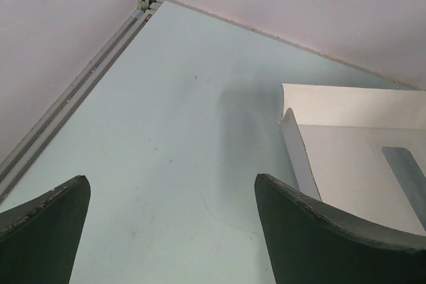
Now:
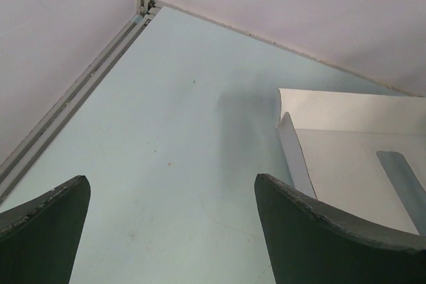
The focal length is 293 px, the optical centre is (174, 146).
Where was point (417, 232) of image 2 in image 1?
[423, 229]
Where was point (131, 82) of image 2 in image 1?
[131, 78]
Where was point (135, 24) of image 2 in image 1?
[136, 19]
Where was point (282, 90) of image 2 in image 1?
[285, 85]
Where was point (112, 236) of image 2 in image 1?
[113, 235]
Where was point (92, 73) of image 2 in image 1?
[93, 70]
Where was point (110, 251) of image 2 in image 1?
[111, 249]
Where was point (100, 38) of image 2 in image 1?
[100, 34]
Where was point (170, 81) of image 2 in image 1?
[171, 77]
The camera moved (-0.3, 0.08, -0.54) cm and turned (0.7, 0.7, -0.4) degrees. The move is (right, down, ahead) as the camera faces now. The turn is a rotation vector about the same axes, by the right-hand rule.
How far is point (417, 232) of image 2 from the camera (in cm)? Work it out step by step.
Same point in image 1: (423, 229)
Lens distortion: small
With the camera's turn undone = (423, 229) rotated by (-0.7, -0.7, 0.4) degrees = (417, 234)
Disparity in y = 234 − 232 = 2 px, too small to triangulate
Depth by eye ≈ 35.6 cm
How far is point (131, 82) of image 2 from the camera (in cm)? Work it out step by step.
Same point in image 1: (131, 78)
Lens distortion: small
With the camera's turn undone = (131, 78) rotated by (-0.7, -0.7, 0.4) degrees = (128, 81)
Disparity in x = 128 − 131 = -3 px, too small to triangulate
Depth by eye ≈ 50.6 cm
